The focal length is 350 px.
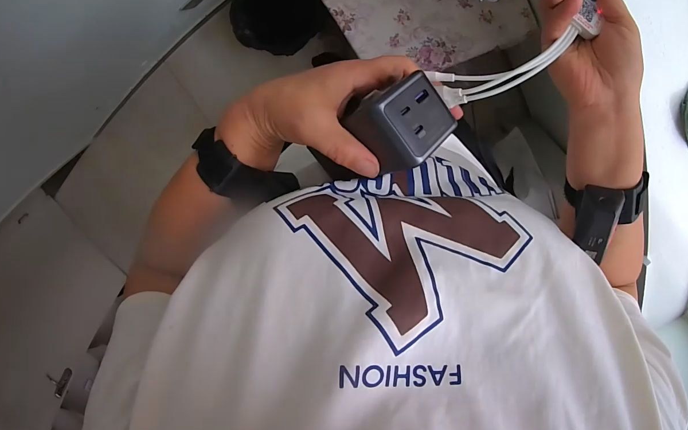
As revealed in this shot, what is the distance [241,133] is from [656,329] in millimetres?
965

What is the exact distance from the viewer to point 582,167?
0.737 feet

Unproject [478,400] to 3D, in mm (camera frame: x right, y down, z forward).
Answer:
(68, 98, 156)

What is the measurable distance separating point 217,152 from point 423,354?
0.698ft

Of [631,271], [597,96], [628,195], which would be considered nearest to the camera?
[597,96]

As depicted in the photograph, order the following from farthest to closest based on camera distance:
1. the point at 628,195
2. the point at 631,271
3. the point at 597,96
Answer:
the point at 631,271, the point at 628,195, the point at 597,96

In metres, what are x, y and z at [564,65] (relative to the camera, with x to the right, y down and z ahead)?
(0.158, -0.107, 0.200)

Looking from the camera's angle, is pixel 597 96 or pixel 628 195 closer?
pixel 597 96

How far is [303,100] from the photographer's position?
0.232m

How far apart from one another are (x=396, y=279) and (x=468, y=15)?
646mm

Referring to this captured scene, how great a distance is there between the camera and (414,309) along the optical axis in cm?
17.9

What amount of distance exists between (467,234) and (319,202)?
9.8 centimetres

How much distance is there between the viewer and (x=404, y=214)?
22.0 centimetres

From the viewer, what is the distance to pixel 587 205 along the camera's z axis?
209 millimetres

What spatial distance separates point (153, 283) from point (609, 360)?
0.356 meters

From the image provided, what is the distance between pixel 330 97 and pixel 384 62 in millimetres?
47

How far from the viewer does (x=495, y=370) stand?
16.4 cm

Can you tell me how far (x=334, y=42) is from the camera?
1.016 m

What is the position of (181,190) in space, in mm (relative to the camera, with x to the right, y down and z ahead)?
(-140, -19, 279)

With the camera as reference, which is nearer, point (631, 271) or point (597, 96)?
point (597, 96)

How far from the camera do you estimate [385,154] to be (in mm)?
238

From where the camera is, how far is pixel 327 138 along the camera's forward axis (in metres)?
0.229
